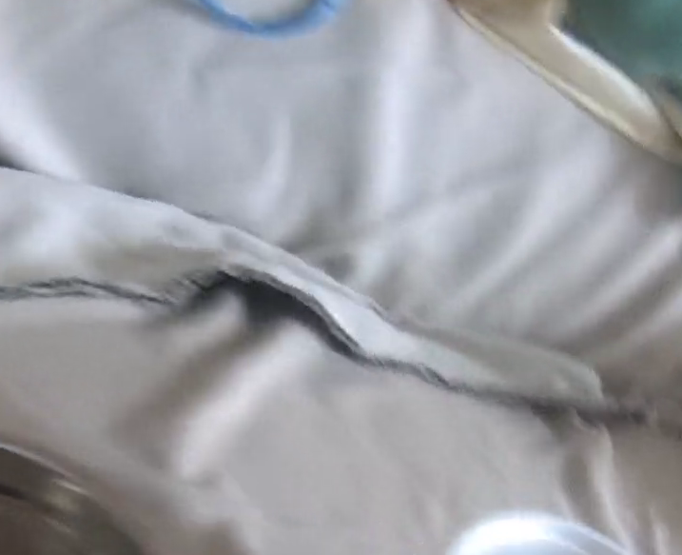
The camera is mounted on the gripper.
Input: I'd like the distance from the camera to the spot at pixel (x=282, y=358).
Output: 0.490 metres
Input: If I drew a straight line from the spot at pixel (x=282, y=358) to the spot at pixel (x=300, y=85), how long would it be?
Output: 0.210 metres
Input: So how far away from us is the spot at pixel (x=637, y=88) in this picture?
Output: 0.583 metres
